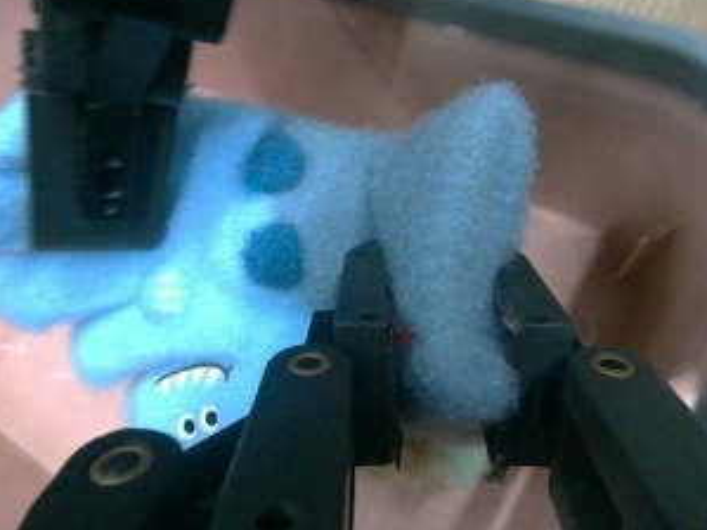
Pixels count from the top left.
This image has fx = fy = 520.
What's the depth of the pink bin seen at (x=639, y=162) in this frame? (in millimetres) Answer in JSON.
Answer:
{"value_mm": 123}
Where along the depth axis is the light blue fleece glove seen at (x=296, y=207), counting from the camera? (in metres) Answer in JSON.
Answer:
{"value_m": 0.106}
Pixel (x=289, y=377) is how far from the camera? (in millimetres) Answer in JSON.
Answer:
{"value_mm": 70}
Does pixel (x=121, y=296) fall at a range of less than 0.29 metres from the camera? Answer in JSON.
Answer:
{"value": true}
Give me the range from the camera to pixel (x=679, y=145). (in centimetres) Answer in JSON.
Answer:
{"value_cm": 10.9}
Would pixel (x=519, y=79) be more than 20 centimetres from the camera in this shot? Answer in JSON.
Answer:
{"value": false}
